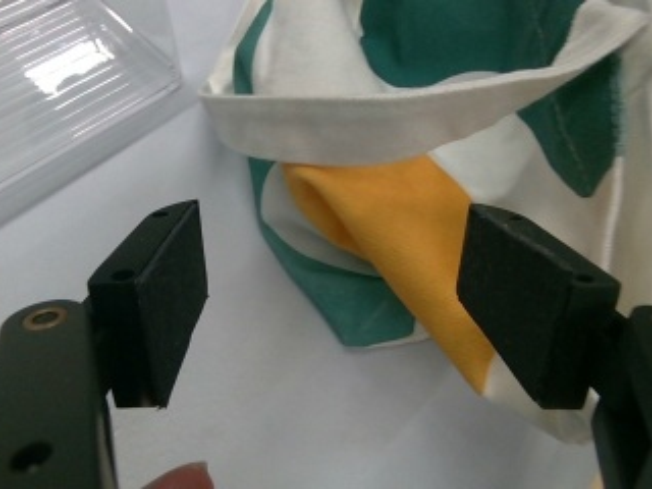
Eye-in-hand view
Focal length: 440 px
- Who is nearer to the camera, the surface at (479, 304) or the surface at (17, 180)? Use a full sentence.
- From the camera's viewpoint, the closer of the surface at (479, 304) and the surface at (17, 180) is the surface at (479, 304).
- Estimate the distance from the camera to the surface at (369, 300). Use a full sentence.
- The surface at (369, 300) lies at roughly 21.5 centimeters from the camera.
- Tell me the distance between the camera and the surface at (247, 74). Use a full sentence.
- The distance between the camera and the surface at (247, 74) comes out to 21.2 centimeters.
